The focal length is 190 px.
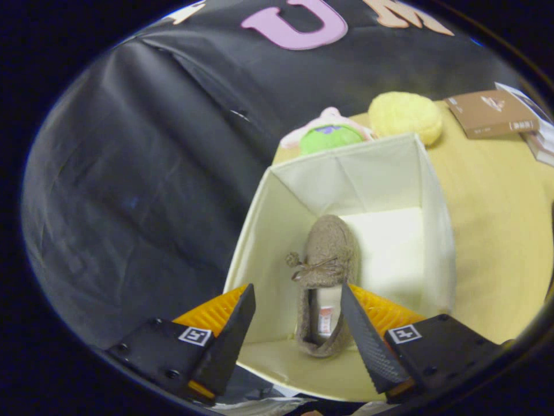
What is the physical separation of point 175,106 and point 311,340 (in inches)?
31.67

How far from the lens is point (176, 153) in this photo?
1.810 ft

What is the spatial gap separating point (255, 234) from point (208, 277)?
1.737 ft

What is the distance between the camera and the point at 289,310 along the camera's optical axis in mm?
236

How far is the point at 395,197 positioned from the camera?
0.229 metres

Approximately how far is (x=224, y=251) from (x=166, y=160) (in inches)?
16.92

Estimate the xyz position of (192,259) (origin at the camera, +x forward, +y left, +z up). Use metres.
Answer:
(0.601, 0.305, -0.202)

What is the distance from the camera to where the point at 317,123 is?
360 millimetres

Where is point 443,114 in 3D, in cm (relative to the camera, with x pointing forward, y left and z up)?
(27.6, -40.4, 28.6)

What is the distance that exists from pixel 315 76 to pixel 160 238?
793 millimetres

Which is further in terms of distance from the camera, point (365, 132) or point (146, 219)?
point (146, 219)

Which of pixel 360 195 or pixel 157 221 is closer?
pixel 360 195

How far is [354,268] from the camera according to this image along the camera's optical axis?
0.214 meters

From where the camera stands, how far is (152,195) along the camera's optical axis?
20.23 inches

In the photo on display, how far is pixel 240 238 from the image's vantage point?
216 mm

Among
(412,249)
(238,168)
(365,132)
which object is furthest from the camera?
(238,168)

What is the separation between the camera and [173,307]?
0.501 m

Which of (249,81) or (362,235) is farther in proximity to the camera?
(249,81)

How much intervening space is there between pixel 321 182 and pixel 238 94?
58.1 cm

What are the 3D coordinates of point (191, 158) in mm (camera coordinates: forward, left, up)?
(588, 300, 194)

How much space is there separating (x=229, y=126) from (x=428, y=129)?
0.630 m

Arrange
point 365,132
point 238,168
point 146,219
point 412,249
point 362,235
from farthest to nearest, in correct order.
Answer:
1. point 238,168
2. point 146,219
3. point 365,132
4. point 362,235
5. point 412,249

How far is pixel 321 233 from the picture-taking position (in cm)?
26.3
